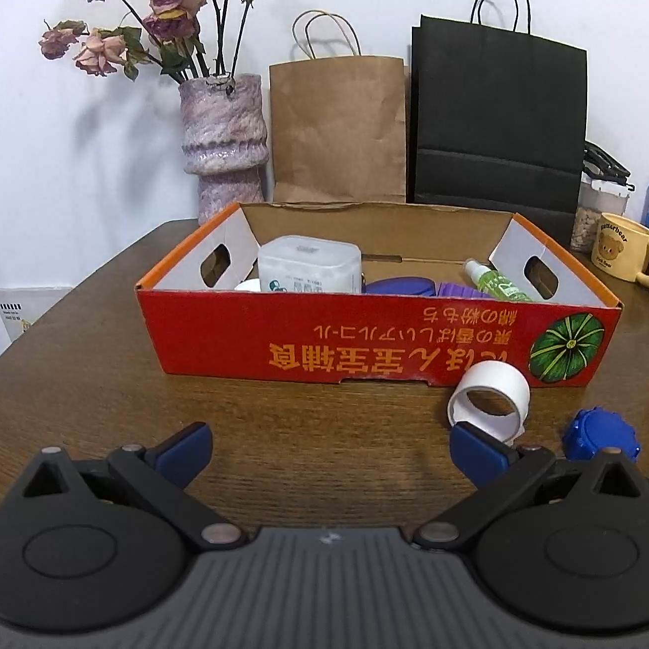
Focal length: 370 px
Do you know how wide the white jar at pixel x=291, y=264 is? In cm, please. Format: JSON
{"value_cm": 7}

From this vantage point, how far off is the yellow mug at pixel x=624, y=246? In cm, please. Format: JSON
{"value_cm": 40}

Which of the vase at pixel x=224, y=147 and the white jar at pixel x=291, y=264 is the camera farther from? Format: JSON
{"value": "vase"}

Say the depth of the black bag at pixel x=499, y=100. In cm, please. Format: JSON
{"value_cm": 40}

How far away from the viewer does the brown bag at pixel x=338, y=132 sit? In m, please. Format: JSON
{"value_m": 0.49}

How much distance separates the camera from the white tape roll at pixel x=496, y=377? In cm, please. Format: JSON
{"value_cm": 19}

